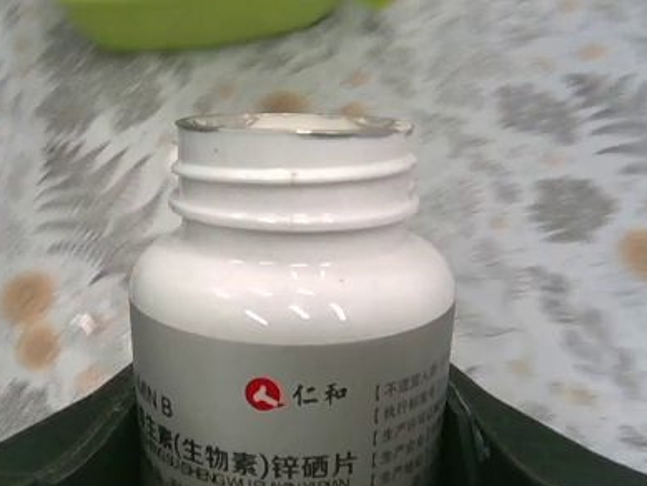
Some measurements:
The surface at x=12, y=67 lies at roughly 0.554m from the camera.
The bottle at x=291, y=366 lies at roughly 0.079m from the camera.
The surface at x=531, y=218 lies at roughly 0.464m from the camera.
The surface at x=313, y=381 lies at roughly 0.080m from the camera.
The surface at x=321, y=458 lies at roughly 0.083m from the camera.
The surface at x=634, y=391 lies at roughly 0.397m from the camera.
